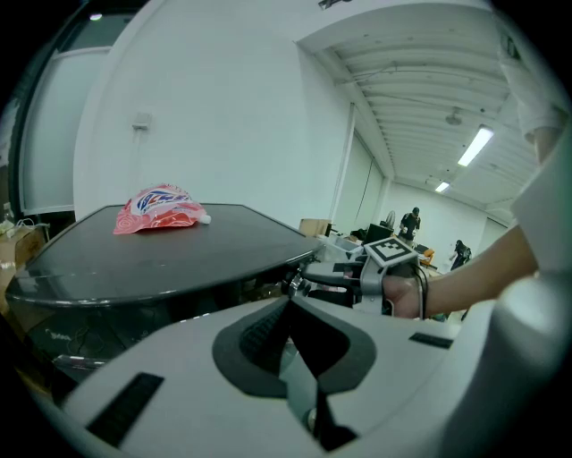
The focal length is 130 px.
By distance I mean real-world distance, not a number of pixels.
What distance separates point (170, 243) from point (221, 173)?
717mm

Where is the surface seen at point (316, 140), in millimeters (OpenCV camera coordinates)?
(314, -893, 1186)

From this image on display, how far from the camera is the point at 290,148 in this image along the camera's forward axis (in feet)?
3.368

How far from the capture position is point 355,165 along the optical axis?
2219mm

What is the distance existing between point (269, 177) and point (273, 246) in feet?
2.834

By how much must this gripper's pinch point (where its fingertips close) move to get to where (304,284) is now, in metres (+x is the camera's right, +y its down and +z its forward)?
(0.026, 0.044, 0.118)

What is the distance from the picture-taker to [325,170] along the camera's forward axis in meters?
1.433

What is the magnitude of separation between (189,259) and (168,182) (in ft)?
2.359

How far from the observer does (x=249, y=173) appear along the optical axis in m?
0.882

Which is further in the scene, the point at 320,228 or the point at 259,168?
the point at 320,228

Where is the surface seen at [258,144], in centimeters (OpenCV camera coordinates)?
(-18.6, -59.9, 84.0)

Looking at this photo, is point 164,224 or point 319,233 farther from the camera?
point 319,233

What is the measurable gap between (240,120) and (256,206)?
61.2cm

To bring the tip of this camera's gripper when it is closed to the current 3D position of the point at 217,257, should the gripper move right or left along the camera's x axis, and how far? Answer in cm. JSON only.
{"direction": "left", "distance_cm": 10.8}

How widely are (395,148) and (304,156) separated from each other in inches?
118.06

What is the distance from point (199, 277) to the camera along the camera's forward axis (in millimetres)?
136

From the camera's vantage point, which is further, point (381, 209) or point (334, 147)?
point (381, 209)

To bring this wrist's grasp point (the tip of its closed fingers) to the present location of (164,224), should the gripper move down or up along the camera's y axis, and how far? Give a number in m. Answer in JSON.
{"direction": "up", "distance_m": 0.064}

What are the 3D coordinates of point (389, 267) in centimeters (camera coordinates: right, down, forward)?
(14.3, 5.1, 15.6)

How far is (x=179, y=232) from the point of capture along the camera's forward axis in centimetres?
22.9

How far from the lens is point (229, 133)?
2.269 feet

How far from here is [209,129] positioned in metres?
0.610

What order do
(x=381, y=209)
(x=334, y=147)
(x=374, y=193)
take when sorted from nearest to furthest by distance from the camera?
(x=334, y=147) → (x=374, y=193) → (x=381, y=209)

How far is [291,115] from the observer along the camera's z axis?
90.7 cm

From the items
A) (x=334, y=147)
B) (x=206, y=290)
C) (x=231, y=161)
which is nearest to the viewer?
(x=206, y=290)

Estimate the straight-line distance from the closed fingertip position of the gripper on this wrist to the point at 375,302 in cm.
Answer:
12.0

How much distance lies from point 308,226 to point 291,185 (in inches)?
21.95
